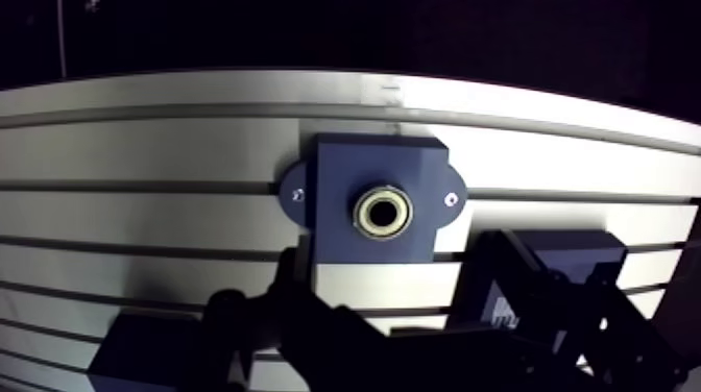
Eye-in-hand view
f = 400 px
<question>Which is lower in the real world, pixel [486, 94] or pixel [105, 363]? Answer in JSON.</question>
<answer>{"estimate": "pixel [486, 94]"}</answer>
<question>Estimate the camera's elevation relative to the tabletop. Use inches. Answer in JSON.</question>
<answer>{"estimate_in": 9.2}</answer>
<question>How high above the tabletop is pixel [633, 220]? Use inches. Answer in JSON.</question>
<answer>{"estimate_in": 0.0}</answer>
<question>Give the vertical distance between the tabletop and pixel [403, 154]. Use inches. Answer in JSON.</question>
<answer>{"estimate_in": 1.0}</answer>
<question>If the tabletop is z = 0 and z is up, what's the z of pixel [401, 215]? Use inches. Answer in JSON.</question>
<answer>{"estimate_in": 1.3}</answer>
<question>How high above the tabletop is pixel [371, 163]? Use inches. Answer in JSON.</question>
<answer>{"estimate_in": 1.0}</answer>
